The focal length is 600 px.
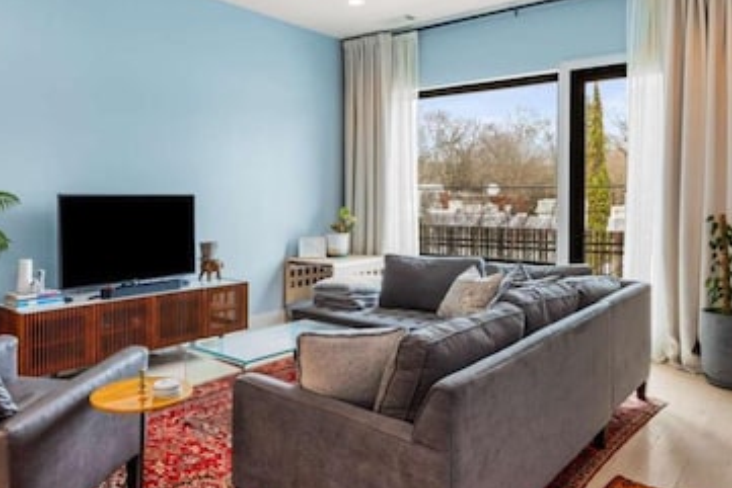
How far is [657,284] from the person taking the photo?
460cm

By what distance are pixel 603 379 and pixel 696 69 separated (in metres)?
2.65

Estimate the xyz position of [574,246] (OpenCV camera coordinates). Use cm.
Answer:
(172, 0, 520)

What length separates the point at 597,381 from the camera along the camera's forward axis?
2.82 meters

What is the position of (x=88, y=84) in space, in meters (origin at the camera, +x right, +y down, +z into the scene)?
(-1.94, -1.12, 3.98)

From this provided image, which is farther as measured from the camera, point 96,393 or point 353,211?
point 353,211

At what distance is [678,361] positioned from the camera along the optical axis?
14.9 feet

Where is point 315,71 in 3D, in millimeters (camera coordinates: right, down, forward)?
(-521, -1737, 5897)

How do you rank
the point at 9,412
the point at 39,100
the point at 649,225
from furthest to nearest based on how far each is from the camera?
the point at 649,225, the point at 39,100, the point at 9,412

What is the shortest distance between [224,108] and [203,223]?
100 centimetres

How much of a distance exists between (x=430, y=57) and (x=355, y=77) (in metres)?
0.80

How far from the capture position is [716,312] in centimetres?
411

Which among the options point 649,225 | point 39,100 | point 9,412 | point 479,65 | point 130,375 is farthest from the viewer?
point 479,65

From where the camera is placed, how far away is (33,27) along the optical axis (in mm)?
3644

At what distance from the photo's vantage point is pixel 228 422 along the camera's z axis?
3227mm

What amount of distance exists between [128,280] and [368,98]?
3.11 metres

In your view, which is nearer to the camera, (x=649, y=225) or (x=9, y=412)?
(x=9, y=412)

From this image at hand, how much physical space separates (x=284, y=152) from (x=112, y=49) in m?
1.92

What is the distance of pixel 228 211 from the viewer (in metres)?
5.09

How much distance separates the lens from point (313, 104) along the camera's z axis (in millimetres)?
5896

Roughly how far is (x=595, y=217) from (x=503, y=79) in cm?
146

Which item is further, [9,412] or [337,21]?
[337,21]

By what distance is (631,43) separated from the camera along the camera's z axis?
4618 mm
